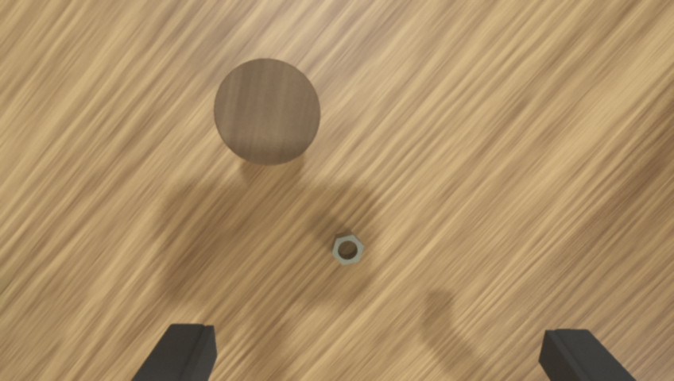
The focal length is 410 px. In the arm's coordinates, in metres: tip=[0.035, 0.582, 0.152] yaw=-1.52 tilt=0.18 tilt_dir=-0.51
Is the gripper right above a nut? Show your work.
Nut: pixel (350, 256)
Where the gripper would land: (341, 230)
Error right in the picture ≈ 0.004 m
Error up in the picture ≈ -0.011 m
Picture right, in the arm's axes = (cos(yaw), sin(yaw)) = (cos(-1.52), sin(-1.52)) = (0.051, -0.999)
Picture up, in the arm's axes = (-sin(yaw), cos(yaw)) = (0.999, 0.051)
Move = error right · picture right + error up · picture up = 0.004 · (0.051, -0.999) + (-0.011) · (0.999, 0.051) = (-0.011, -0.005) m
New position = tip + move = (0.035, 0.582) + (-0.011, -0.005) = (0.024, 0.577) m
Distance to move = √((-0.011)² + (-0.005)²) = 0.012 m
Lined up (within 0.02 m)? 0.012 < 0.02, so yes
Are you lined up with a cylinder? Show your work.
Cylinder: pixel (267, 112)
Where the gripper would land: (341, 230)
Error right in the picture ≈ -0.026 m
Error up in the picture ≈ 0.053 m
Picture right, in the arm's axes = (cos(yaw), sin(yaw)) = (cos(-1.52), sin(-1.52)) = (0.051, -0.999)
Picture up, in the arm's axes = (-sin(yaw), cos(yaw)) = (0.999, 0.051)
Move = error right · picture right + error up · picture up = -0.026 · (0.051, -0.999) + 0.053 · (0.999, 0.051) = (0.052, 0.029) m
New position = tip + move = (0.035, 0.582) + (0.052, 0.029) = (0.087, 0.611) m
Distance to move = √(0.052² + 0.029²) = 0.060 m
Lined up (within 0.02 m)? 0.060 ≥ 0.02, so no
